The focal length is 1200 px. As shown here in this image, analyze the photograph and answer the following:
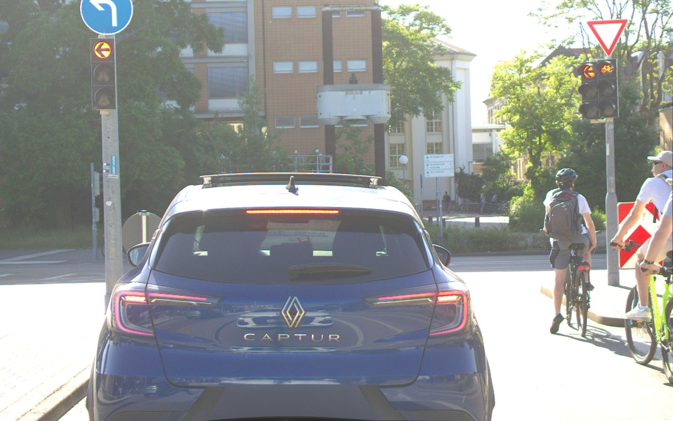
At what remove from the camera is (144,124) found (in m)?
52.4

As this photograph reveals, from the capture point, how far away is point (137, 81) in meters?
53.4

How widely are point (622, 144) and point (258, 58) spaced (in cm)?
4394

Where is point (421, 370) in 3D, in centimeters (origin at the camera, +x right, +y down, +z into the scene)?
(36, 67, 494)

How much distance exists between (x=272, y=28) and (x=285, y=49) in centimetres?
161

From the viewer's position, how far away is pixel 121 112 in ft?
172

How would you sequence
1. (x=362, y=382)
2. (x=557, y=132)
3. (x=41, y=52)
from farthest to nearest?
(x=557, y=132)
(x=41, y=52)
(x=362, y=382)

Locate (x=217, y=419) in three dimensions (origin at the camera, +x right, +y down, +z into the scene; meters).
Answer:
(-0.47, 0.86, 4.86)

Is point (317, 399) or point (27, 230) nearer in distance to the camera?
point (317, 399)

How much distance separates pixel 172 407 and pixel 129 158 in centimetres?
4923

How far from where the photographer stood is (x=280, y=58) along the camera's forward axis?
79.4 meters

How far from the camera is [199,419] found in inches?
190

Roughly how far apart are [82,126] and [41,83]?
2530 mm

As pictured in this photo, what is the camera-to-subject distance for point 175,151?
54.9 meters

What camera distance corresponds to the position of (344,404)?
16.0 ft

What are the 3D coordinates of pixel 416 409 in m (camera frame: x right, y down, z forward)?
(0.33, 0.82, 4.88)

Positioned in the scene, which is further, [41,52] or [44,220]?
[44,220]

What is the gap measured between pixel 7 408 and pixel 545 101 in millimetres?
69998

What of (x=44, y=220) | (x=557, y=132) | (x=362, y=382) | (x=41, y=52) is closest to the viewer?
(x=362, y=382)

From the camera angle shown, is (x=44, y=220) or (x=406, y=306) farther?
(x=44, y=220)

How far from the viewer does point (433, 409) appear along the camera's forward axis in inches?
193

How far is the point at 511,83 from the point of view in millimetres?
78114

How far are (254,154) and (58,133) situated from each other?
13.7 metres
